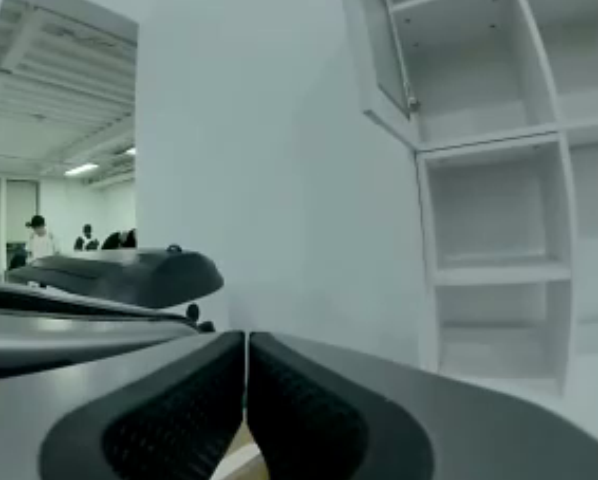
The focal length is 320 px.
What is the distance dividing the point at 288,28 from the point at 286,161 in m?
0.48

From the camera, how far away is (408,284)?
868mm

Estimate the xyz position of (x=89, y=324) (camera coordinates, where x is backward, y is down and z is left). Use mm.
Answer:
(-92, 30, 67)

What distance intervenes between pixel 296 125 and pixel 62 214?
541.5 centimetres

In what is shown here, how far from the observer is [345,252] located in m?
0.95

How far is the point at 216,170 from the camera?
116.5cm

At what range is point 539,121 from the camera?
1.854 ft

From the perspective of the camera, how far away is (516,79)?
0.67 meters

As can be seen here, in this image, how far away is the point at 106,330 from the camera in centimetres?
9.2

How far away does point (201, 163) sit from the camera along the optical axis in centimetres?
120.2

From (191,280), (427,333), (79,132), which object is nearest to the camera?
(427,333)

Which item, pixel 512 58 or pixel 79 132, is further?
pixel 79 132

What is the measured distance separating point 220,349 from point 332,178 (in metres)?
0.88

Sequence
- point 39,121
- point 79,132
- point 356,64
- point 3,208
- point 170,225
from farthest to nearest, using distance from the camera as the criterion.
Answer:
point 3,208
point 79,132
point 39,121
point 170,225
point 356,64

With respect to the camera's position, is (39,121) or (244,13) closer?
(244,13)

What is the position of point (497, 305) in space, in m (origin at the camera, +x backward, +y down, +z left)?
(-0.750, 0.172, -0.490)

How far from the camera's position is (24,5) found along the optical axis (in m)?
1.10

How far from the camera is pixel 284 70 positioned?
981 mm

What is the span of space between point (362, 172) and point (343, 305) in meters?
0.39

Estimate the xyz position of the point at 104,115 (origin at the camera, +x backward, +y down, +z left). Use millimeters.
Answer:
(-2986, -1357, 2178)

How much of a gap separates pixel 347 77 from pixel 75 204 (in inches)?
208.57

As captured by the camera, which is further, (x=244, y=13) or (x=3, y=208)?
(x=3, y=208)

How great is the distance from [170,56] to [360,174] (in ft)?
3.60
